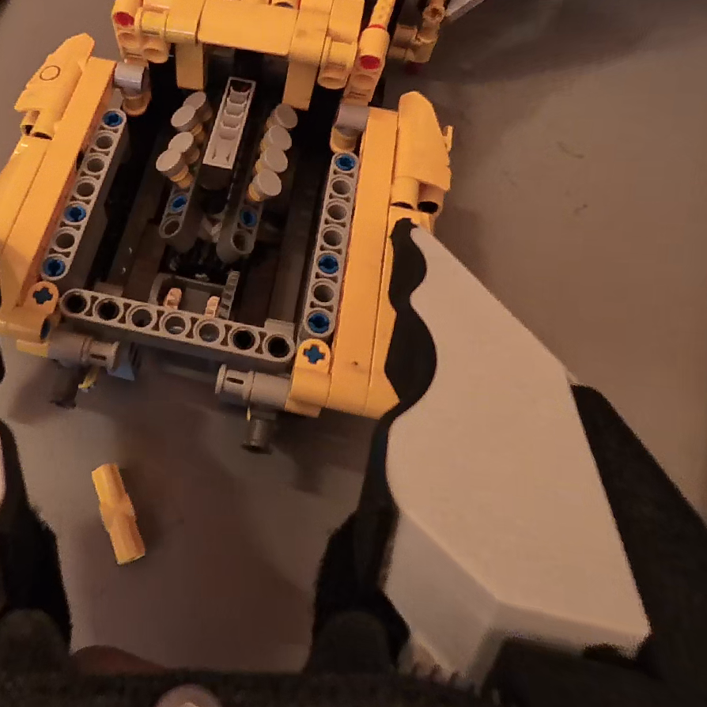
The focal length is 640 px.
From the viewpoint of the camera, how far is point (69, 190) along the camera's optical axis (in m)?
0.15

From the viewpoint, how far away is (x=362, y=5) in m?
0.16

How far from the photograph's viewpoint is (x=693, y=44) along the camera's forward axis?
0.921ft

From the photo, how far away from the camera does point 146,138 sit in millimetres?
170

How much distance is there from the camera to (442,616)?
0.246ft

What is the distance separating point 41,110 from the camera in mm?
150

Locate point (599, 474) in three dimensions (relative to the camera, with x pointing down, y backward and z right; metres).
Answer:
(0.013, -0.087, 0.027)

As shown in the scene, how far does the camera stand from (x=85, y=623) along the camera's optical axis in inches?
5.98

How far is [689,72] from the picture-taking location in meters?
0.27

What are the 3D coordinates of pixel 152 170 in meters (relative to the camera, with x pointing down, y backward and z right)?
(-0.053, -0.171, -0.059)

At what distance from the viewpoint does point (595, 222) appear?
23.5cm
